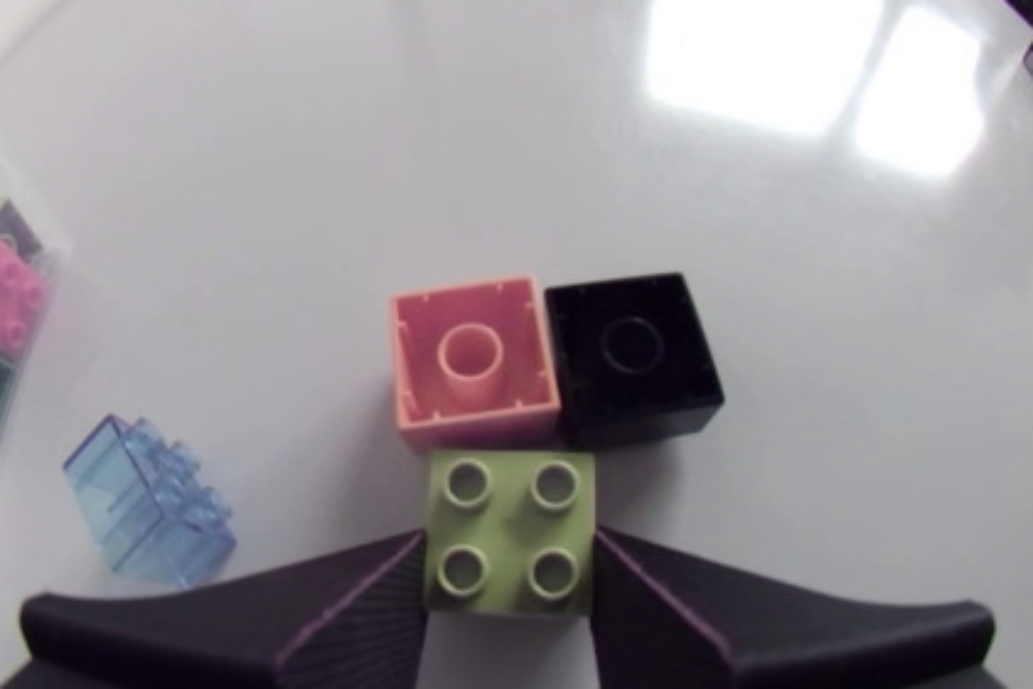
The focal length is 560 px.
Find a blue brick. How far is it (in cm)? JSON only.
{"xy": [148, 498], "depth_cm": 9.5}
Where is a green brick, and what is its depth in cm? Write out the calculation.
Pixel: (510, 530)
Endpoints: (509, 451), (509, 616)
Apparent size = 616 - 451 = 165 px
Real size ~ 3.1 cm
Depth = focal length * real size / apparent size = 560 * 3.1 / 165 = 10.5 cm
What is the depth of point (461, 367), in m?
0.12
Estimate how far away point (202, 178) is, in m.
0.17
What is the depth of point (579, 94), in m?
0.17
